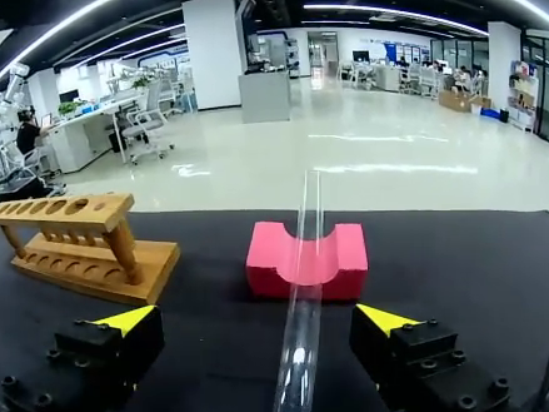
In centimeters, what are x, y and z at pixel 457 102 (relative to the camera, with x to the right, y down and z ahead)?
(386.7, -222.7, 429.4)

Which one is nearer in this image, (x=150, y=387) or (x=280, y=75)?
(x=150, y=387)

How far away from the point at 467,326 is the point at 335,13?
6.975 meters

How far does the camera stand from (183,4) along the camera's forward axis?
11.982ft

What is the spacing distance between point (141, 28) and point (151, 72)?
5.840ft

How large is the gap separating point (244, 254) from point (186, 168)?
2441 mm

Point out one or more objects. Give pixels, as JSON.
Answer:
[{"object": "clear test tube", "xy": [299, 314]}]

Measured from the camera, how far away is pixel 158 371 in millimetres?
133

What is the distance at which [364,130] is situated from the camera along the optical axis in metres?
3.133

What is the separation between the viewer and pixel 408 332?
6.8 centimetres

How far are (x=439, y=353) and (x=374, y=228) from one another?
0.195m

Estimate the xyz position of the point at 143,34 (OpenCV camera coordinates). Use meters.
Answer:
(-2.979, -4.035, 4.629)

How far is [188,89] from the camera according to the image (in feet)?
15.746

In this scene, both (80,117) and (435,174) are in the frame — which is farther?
(80,117)

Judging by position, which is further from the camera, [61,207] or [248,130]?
[248,130]

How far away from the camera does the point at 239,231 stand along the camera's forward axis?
10.25 inches

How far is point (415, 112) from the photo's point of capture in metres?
3.973

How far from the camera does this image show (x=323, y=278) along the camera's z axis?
0.171 meters
